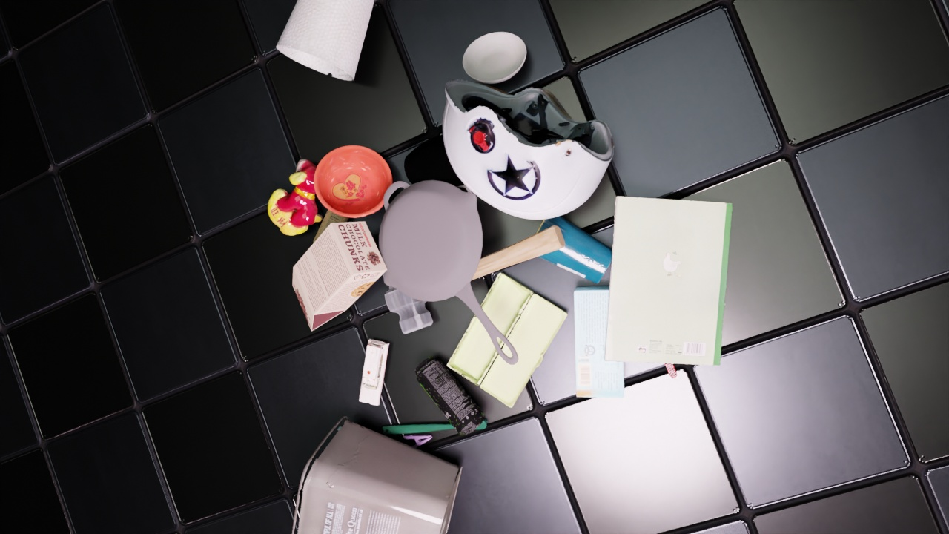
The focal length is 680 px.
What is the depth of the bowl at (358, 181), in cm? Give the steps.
Edge pixels: (313, 180), (393, 180)
Physical size ~ 13.4 cm
Size in pixels = 393 - 313 = 80 px
Distance = focal length * physical size / size in pixels = 680 * 13.4 / 80 = 113.9 cm
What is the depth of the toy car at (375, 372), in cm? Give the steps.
Edge pixels: (378, 340), (369, 404)
Physical size ~ 11.2 cm
Size in pixels = sqrt((378 - 369)**2 + (404 - 340)**2) = 65 px
Distance = focal length * physical size / size in pixels = 680 * 11.2 / 65 = 117.2 cm
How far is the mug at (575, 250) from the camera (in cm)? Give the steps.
Edge pixels: (539, 227), (607, 271)
Physical size ~ 12.7 cm
Size in pixels = sqrt((607 - 539)**2 + (271 - 227)**2) = 81 px
Distance = focal length * physical size / size in pixels = 680 * 12.7 / 81 = 106.6 cm
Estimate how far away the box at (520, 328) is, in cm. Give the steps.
Edge pixels: (535, 293), (480, 388)
Physical size ~ 18.2 cm
Size in pixels = sqrt((535 - 480)**2 + (388 - 293)**2) = 110 px
Distance = focal length * physical size / size in pixels = 680 * 18.2 / 110 = 112.5 cm
